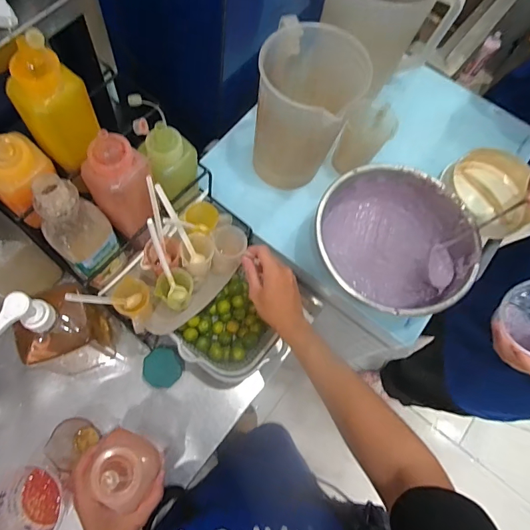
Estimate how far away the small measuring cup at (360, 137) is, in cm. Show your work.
Opposite edges: (389, 104), (333, 167)
Real size ≈ 16.7 cm
Size in the image = √((389 − 333)² + (167 − 104)²) = 84 px
Focal length ≈ 390 px
Distance = focal length × real size ÷ size in the image = 390 × 16.7 ÷ 84 = 77.5 cm
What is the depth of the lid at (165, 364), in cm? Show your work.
Opposite edges: (163, 345), (163, 388)
Real size ≈ 7.6 cm
Size in the image = 388 − 345 = 43 px
Distance = focal length × real size ÷ size in the image = 390 × 7.6 ÷ 43 = 68.9 cm
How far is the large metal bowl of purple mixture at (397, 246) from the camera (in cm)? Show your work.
Opposite edges: (316, 239), (481, 239)
Real size ≈ 29.5 cm
Size in the image = 481 − 316 = 165 px
Distance = focal length × real size ÷ size in the image = 390 × 29.5 ÷ 165 = 69.7 cm
